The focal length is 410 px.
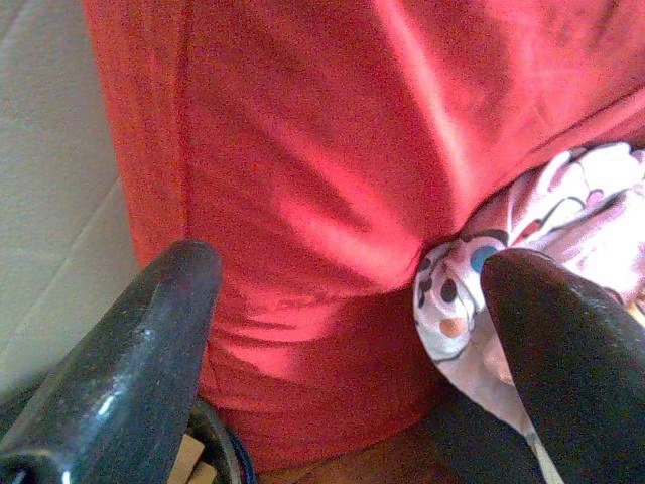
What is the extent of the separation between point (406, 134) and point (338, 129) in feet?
0.12

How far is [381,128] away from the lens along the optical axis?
178mm

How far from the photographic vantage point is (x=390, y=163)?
204mm

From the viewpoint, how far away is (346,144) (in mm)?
181

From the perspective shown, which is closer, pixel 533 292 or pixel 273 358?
pixel 533 292

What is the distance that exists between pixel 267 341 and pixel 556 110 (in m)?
0.28

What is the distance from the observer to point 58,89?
0.879ft

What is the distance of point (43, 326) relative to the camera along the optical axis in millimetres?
411

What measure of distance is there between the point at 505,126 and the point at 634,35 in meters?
0.07

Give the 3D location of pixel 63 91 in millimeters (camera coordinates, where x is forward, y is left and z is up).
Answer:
(271, 171, 101)

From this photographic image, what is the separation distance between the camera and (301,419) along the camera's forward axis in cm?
52.2

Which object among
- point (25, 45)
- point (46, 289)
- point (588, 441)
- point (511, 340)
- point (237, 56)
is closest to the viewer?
point (588, 441)

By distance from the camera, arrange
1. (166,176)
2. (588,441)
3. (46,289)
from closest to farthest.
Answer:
(588,441)
(166,176)
(46,289)

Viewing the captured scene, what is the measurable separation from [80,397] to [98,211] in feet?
1.12

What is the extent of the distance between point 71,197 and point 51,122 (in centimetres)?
6.8

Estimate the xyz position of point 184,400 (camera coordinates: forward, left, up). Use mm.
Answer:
(76, 25, -30)

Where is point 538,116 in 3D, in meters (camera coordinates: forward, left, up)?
(0.231, -0.125, 0.072)

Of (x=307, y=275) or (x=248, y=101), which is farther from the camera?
(x=307, y=275)

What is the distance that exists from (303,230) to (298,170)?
0.148 ft

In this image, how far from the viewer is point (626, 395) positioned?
0.06m

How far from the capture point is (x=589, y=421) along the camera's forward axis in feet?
0.21

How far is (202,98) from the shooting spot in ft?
0.49

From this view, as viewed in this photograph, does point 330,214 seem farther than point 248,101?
Yes
